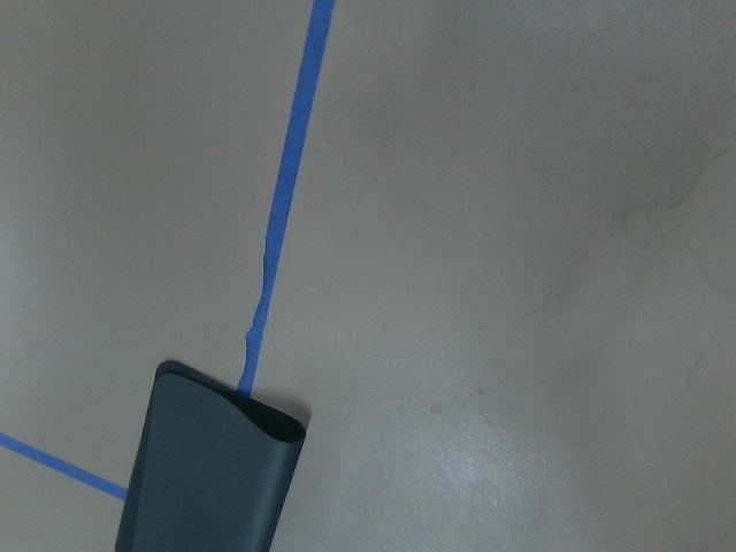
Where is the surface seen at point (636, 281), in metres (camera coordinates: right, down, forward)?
(0.119, 0.003, 0.235)

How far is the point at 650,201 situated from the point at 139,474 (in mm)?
324

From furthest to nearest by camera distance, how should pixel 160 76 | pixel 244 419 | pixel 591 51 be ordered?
pixel 244 419 > pixel 160 76 > pixel 591 51

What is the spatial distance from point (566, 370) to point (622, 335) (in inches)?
1.20

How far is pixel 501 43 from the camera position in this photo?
22.5cm

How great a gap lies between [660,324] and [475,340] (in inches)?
3.24

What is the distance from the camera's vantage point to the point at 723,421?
0.790 ft

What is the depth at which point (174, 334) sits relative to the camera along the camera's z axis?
30.6cm

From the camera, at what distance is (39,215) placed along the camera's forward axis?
1.019 ft

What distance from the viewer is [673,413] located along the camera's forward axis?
24.6cm

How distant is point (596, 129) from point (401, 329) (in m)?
0.128

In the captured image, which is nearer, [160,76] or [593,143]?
[593,143]

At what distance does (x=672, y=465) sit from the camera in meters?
0.251

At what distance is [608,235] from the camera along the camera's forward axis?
0.766 ft

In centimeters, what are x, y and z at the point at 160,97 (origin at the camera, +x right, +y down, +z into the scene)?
(-10.7, -9.1, 27.2)

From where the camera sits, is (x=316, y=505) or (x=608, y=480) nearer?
(x=608, y=480)

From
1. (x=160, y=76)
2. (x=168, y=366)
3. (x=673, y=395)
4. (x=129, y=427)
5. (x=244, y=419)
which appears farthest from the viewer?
(x=129, y=427)

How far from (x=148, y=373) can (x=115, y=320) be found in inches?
1.46

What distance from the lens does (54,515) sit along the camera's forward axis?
14.63 inches

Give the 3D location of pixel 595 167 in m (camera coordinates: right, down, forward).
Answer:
(0.097, -0.046, 0.228)

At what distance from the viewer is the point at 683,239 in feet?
0.742

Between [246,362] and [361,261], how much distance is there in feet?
0.301

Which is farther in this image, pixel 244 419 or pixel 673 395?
pixel 244 419
